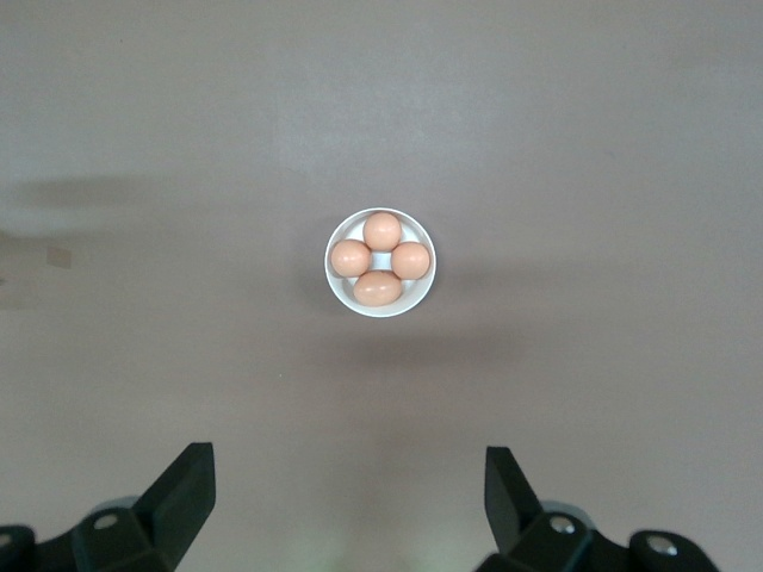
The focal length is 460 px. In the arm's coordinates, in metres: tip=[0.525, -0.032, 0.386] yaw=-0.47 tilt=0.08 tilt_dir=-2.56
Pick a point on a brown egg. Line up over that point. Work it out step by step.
Brown egg: pixel (377, 288)
Where the gripper would land: (384, 282)
Gap right in the picture ≈ -0.008 m
Gap up in the picture ≈ -0.006 m
Picture right, in the arm's axes = (cos(yaw), sin(yaw)) = (cos(-0.47), sin(-0.47)) = (0.892, -0.453)
Picture up, in the arm's axes = (-sin(yaw), cos(yaw)) = (0.453, 0.892)
Move = gap right · picture right + gap up · picture up = -0.008 · (0.892, -0.453) + (-0.006) · (0.453, 0.892) = (-0.010, -0.002) m
Goal = tip + move = (0.525, -0.032) + (-0.010, -0.002) = (0.515, -0.034) m
Distance to move = √((-0.010)² + (-0.002)²) = 0.010 m
Lined up already (within 0.02 m)? 0.010 < 0.02, so yes
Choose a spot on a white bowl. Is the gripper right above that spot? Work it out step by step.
White bowl: pixel (351, 229)
Where the gripper would land: (384, 282)
Gap right in the picture ≈ -0.038 m
Gap up in the picture ≈ 0.057 m
Picture right, in the arm's axes = (cos(yaw), sin(yaw)) = (cos(-0.47), sin(-0.47)) = (0.892, -0.453)
Picture up, in the arm's axes = (-sin(yaw), cos(yaw)) = (0.453, 0.892)
Move = gap right · picture right + gap up · picture up = -0.038 · (0.892, -0.453) + 0.057 · (0.453, 0.892) = (-0.008, 0.068) m
Goal = tip + move = (0.525, -0.032) + (-0.008, 0.068) = (0.517, 0.036) m
Distance to move = √((-0.008)² + 0.068²) = 0.068 m
Lined up (within 0.02 m)? 0.068 ≥ 0.02, so no
